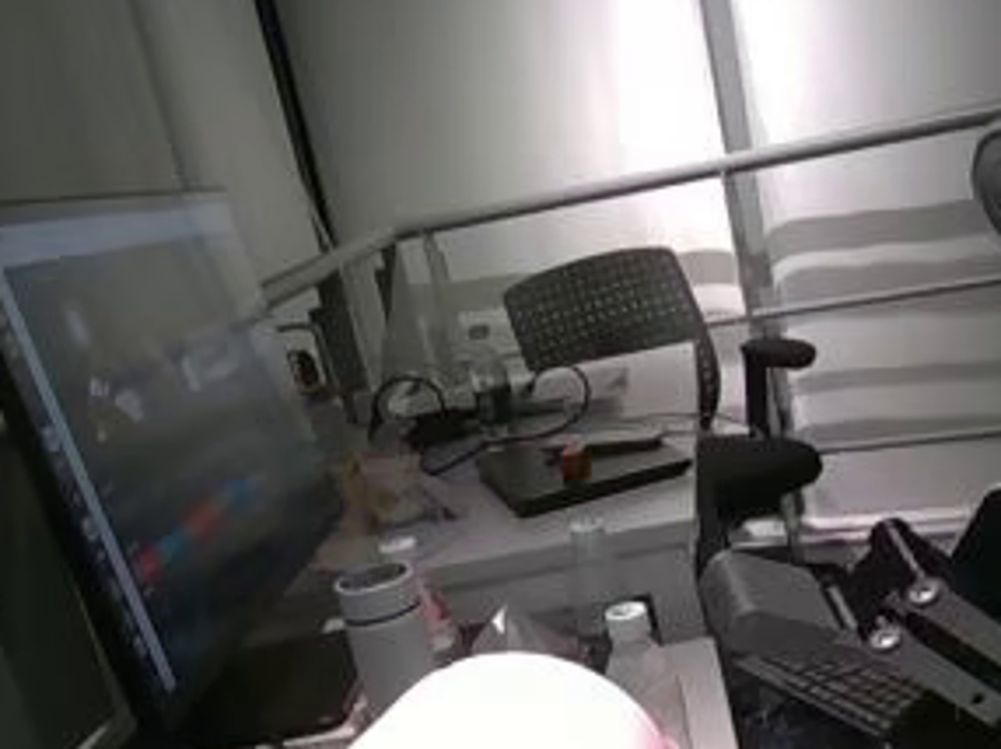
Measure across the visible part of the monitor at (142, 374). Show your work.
Physical size ≈ 35.8 cm
Edges: (69, 201), (251, 629)
Size in the image = √((251 − 69)² + (629 − 201)²) = 465 px
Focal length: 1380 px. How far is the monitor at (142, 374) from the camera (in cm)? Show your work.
Depth = focal length × physical size ÷ size in the image = 1380 × 35.8 ÷ 465 = 106.2 cm
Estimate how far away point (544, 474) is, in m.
1.725
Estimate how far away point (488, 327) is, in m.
3.214
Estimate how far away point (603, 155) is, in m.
3.118
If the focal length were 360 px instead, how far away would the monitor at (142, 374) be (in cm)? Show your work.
Depth = focal length × physical size ÷ size in the image = 360 × 35.8 ÷ 465 = 27.7 cm
